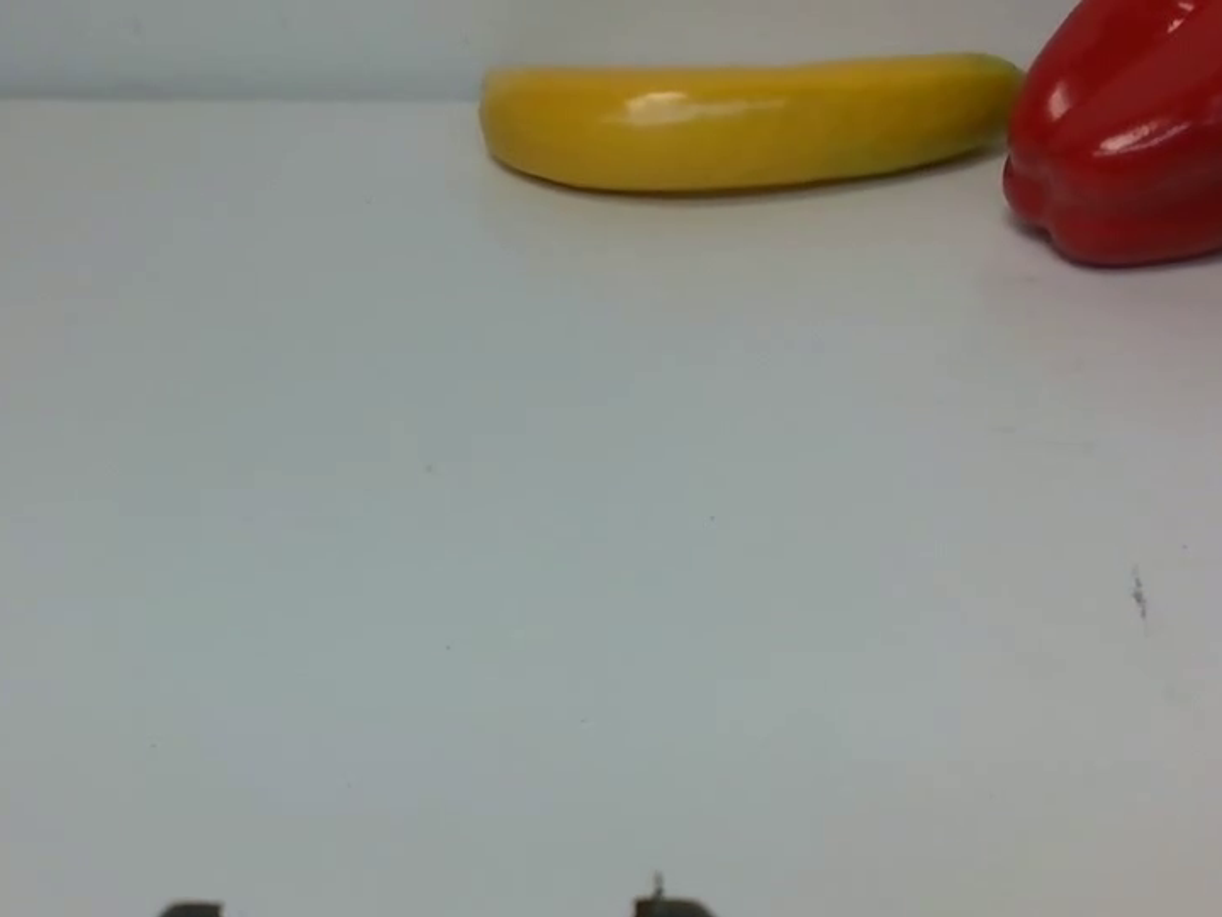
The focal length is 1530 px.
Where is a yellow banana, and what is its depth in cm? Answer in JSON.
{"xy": [747, 118], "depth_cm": 46.5}
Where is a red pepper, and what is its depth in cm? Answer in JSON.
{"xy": [1171, 126], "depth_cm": 40.3}
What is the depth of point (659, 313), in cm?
43.5
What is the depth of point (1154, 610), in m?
0.332
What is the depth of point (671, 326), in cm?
43.0
